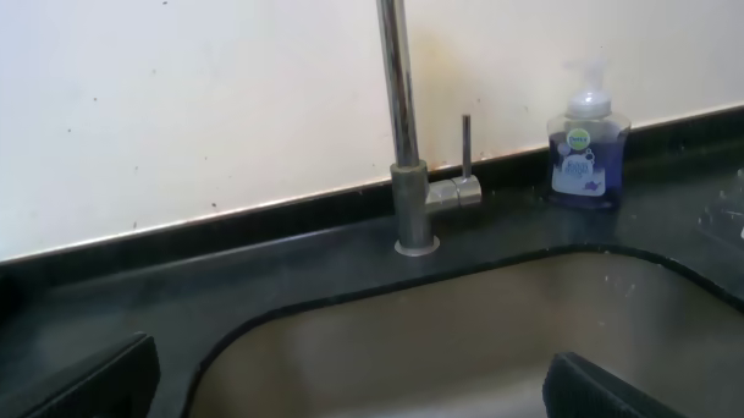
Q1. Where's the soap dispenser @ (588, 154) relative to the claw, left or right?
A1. right

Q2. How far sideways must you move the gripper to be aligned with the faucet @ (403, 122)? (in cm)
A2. right: 4.4

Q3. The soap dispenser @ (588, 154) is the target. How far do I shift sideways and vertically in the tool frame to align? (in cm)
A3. right: 25.3; down: 6.6

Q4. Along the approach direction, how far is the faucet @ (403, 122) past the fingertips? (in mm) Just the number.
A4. 304

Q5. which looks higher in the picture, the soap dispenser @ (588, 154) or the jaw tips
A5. the soap dispenser @ (588, 154)

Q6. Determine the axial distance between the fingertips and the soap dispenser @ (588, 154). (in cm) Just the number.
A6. 35.2

